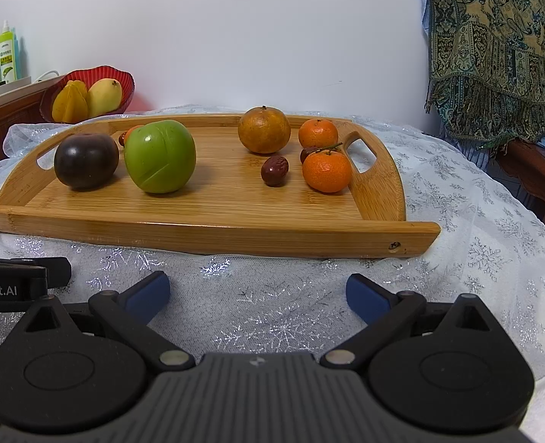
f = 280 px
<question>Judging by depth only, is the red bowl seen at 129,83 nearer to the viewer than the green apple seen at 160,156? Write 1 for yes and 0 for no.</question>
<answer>0</answer>
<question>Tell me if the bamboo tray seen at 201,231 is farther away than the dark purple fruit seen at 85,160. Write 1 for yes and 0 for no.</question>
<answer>0</answer>
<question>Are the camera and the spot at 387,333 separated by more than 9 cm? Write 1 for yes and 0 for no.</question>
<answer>0</answer>
